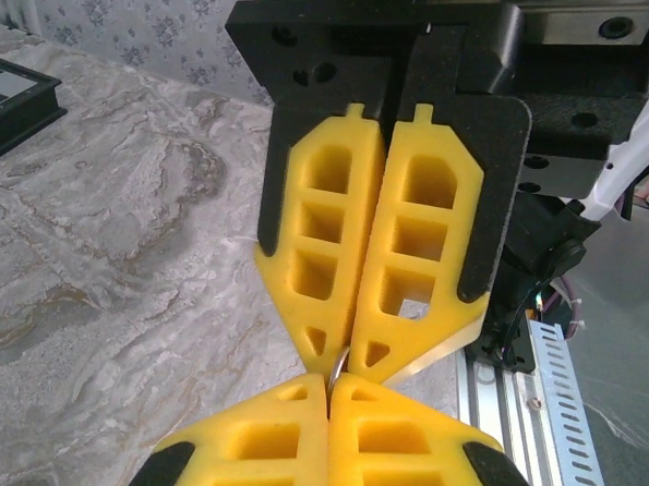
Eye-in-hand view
<question>Looking at this photo, what's the depth of point column 529, row 331 (cm)? Round it.</question>
<answer>46 centimetres.</answer>
<question>I want to know how far point column 521, row 210 is from point column 264, row 46. I need it in cm. Round it.</question>
<answer>34 centimetres.</answer>
<question>Which is the closer of the two, point column 521, row 210 or point column 24, row 41?</question>
<answer>Point column 521, row 210.</answer>
<question>Farther one, point column 264, row 46 or point column 259, row 362?</question>
<answer>Point column 259, row 362.</answer>
<question>distance camera point column 80, row 344
I need it in cm. Round it.</question>
<answer>34 centimetres.</answer>
<question>distance camera point column 346, row 253
I need it in cm. Round it.</question>
<answer>9 centimetres.</answer>
<question>What is the Euclidean distance between point column 346, row 253 and point column 259, row 362 (cm)? Round it.</question>
<answer>29 centimetres.</answer>
